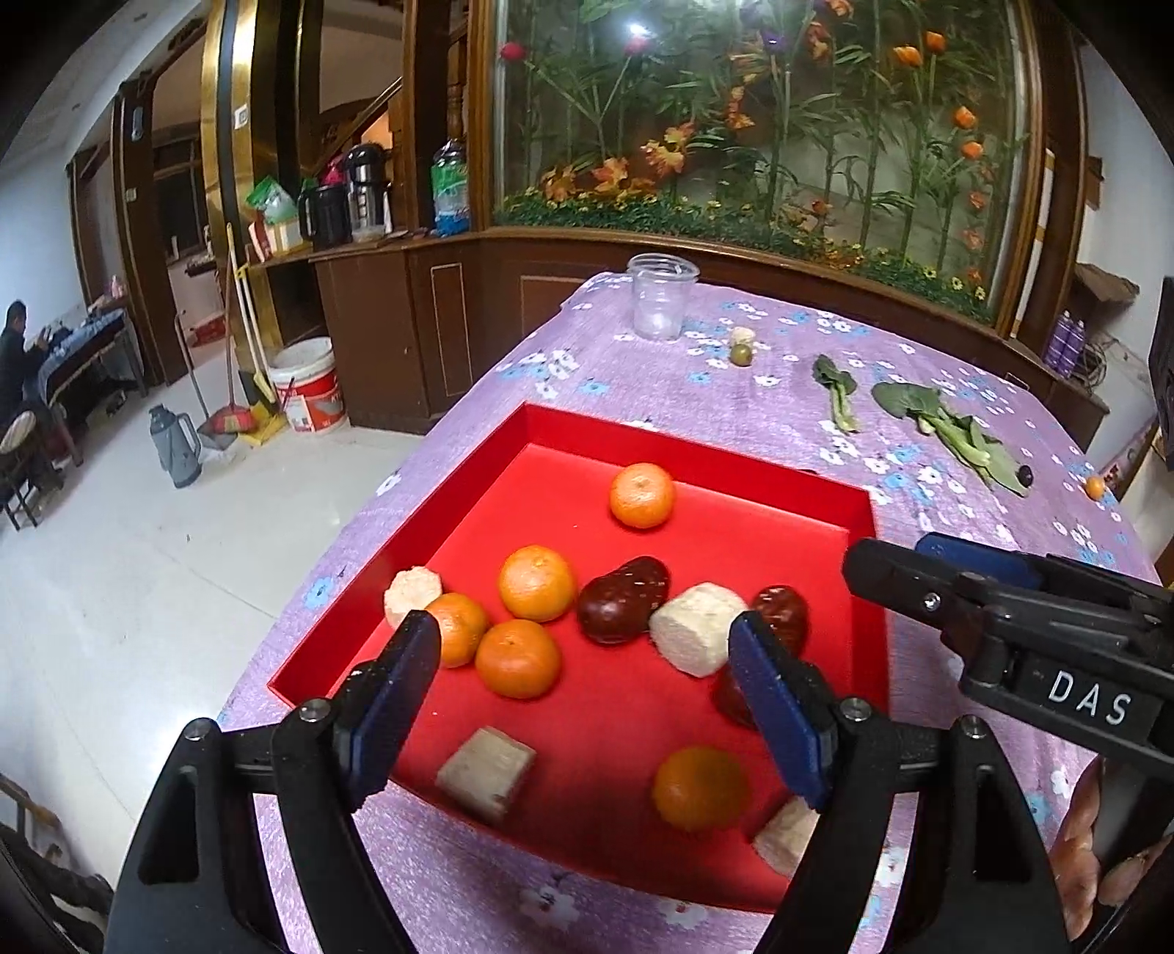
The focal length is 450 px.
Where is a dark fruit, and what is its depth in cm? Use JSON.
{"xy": [617, 604], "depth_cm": 18.9}
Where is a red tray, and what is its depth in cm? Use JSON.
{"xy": [748, 525], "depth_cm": 26.3}
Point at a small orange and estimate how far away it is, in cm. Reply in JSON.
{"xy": [519, 660], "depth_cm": 16.7}
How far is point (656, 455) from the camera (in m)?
0.284
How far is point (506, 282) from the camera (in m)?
1.340
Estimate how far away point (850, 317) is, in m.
1.134
